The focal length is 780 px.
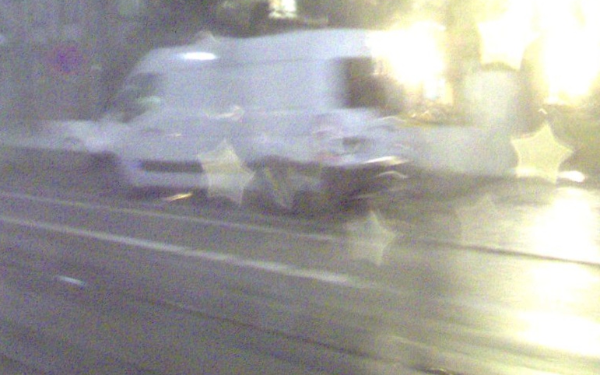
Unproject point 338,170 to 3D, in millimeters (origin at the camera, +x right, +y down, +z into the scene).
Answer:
(479, -215, 10079)

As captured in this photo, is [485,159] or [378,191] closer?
[378,191]

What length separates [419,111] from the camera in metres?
10.5

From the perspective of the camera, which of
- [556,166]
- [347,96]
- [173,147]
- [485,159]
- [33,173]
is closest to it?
[347,96]

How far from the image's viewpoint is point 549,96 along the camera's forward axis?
16439mm

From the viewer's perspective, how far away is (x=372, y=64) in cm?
1018

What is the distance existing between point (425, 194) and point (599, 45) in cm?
4993

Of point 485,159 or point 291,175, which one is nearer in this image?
point 291,175

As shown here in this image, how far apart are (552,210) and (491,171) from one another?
331cm

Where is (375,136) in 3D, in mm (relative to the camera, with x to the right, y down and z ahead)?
(1015, -677, 10521)

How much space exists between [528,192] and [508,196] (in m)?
0.48

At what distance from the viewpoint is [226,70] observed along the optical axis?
36.3 ft

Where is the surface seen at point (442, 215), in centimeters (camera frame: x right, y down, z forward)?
(187, 34, 1043)

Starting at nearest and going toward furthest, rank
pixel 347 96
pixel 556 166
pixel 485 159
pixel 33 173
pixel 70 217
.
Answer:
1. pixel 347 96
2. pixel 70 217
3. pixel 485 159
4. pixel 556 166
5. pixel 33 173

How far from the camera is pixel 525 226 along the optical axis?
380 inches

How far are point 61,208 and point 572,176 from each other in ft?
28.2

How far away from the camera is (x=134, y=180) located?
12.4 meters

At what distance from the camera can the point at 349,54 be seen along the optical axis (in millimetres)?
10217

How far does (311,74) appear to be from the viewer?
10.1 m

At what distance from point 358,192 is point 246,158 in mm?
1705

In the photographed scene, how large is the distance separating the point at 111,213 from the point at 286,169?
9.89 feet

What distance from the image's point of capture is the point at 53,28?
3301 centimetres
